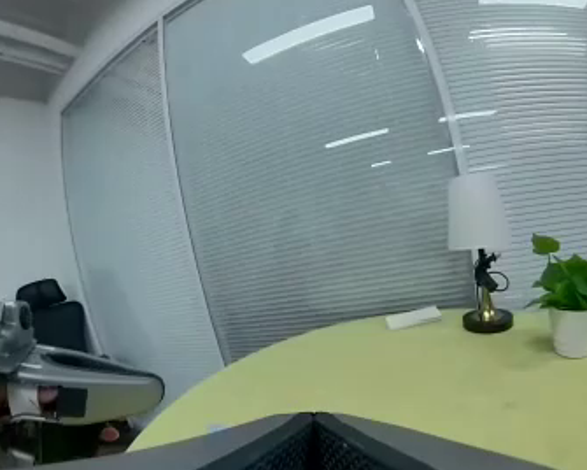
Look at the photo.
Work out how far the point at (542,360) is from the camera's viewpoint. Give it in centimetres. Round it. 33 cm
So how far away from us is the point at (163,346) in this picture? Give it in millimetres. 1298 mm
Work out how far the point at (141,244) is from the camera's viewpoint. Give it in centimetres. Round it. 130 cm
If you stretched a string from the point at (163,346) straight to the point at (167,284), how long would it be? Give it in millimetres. 367 mm
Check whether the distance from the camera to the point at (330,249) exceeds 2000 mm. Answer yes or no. No
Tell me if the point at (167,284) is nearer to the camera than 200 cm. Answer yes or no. Yes
